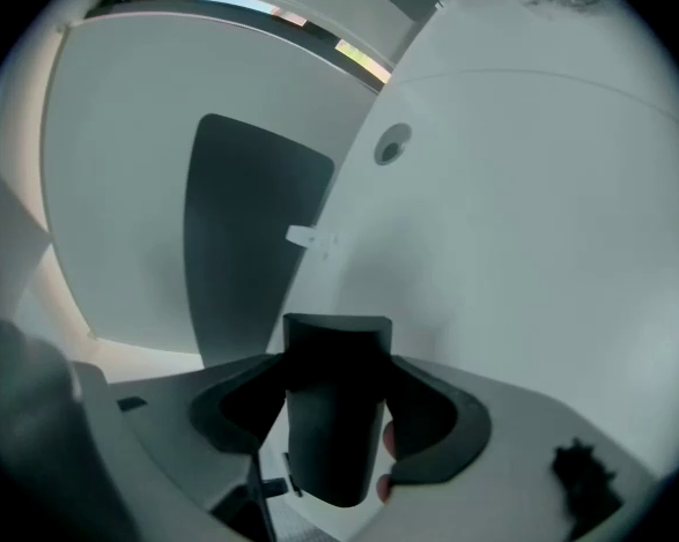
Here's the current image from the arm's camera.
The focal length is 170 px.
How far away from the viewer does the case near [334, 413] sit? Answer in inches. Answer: 3.3 in.
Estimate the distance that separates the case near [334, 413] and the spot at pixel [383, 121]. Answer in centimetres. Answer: 35.4 cm.
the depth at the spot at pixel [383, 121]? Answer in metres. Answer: 0.221 m.
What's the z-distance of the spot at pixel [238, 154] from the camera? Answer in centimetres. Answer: 21.7 cm.
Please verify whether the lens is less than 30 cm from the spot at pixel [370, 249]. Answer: Yes.
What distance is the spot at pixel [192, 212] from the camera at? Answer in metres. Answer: 0.236 m.
